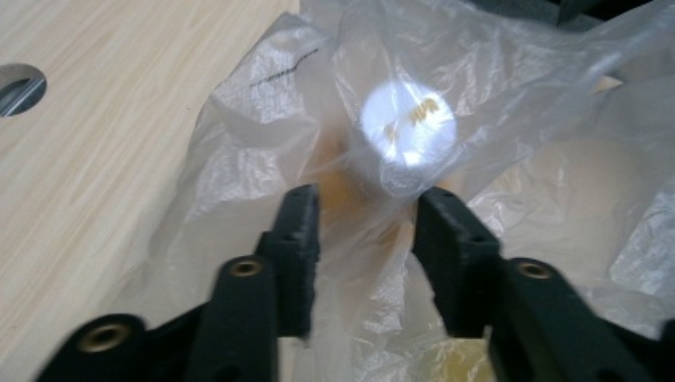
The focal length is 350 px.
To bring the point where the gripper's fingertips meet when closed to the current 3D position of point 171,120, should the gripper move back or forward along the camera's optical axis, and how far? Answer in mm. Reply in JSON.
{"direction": "forward", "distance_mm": 160}

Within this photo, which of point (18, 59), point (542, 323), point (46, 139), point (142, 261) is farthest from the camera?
point (18, 59)

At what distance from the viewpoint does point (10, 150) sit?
0.25 metres

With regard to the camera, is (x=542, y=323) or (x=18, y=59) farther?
(x=18, y=59)

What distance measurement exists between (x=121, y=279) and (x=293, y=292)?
20.7 cm

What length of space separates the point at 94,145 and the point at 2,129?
6.6 cm

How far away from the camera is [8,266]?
0.729ft

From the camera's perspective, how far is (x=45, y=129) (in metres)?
0.26

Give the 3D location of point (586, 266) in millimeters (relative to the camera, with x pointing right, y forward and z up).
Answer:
(193, 266, -58)

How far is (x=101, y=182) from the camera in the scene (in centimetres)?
24.9

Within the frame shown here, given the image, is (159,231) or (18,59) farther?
(18,59)

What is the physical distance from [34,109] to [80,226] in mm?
107

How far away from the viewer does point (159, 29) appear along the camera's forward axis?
305 mm

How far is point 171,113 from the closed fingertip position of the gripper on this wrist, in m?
0.23

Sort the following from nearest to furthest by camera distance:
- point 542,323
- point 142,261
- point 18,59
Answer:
point 542,323
point 142,261
point 18,59

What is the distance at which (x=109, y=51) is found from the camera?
290 mm

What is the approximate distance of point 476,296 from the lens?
2.96 inches

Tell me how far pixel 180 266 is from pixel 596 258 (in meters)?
0.31

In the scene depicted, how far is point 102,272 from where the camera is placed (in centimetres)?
22.8

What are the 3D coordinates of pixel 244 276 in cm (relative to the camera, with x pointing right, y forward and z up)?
(-1.8, 6.6, -1.6)

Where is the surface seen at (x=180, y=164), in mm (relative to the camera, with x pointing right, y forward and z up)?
(-119, 262, 20)

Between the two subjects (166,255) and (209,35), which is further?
(209,35)

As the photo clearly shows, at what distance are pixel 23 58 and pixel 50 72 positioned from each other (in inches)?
1.01

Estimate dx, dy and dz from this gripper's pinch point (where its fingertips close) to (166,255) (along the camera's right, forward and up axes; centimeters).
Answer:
(-12.7, 12.2, -3.6)

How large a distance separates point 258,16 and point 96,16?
0.460ft

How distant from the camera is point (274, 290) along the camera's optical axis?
2.45 inches

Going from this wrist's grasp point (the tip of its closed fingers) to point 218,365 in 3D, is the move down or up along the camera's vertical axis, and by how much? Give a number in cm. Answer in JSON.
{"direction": "down", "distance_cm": 1.6}
